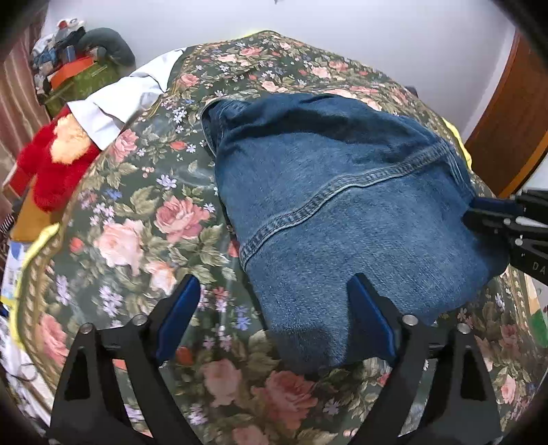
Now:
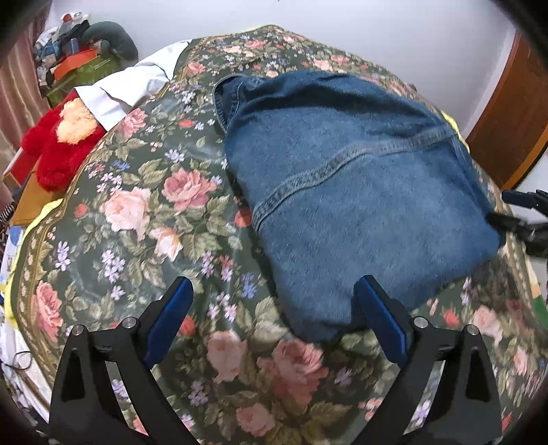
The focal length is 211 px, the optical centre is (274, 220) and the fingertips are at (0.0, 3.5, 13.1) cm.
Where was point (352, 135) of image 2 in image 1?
[337, 165]
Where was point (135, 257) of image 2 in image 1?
[131, 293]
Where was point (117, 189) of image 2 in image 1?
[109, 222]
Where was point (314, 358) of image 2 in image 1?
[304, 389]
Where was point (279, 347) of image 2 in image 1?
[272, 378]
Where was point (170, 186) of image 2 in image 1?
[162, 216]
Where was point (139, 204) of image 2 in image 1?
[132, 238]
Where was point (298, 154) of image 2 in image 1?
[280, 191]
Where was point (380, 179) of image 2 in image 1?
[364, 215]
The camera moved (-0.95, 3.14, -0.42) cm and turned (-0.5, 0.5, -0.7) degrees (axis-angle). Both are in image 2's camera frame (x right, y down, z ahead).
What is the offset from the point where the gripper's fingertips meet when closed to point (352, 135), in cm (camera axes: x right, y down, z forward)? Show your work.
Same point in image 1: (337, 165)
Lens distortion: too large to triangulate
Depth by eye ≈ 15.9 cm
Right of the camera ≈ 6.6 cm
Down from the camera ≈ -7.2 cm
From the fingertips = (right, down, depth) − fingertips = (6.6, -7.2, 15.9) − (0.0, 3.5, 13.1) = (6.6, -10.7, 2.8) cm
Is that point where the fingertips would close? no
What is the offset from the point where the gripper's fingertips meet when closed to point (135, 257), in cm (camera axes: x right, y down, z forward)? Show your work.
Same point in image 1: (131, 293)
Lens distortion: too large to triangulate
Depth by eye ≈ 16.2 cm
Right of the camera ≈ -12.9 cm
Down from the camera ≈ 3.4 cm
From the fingertips = (right, down, depth) − fingertips = (-12.9, 3.4, 16.2) − (0.0, 3.5, 13.1) = (-12.9, -0.1, 3.1) cm
Is that point where the fingertips would close? no
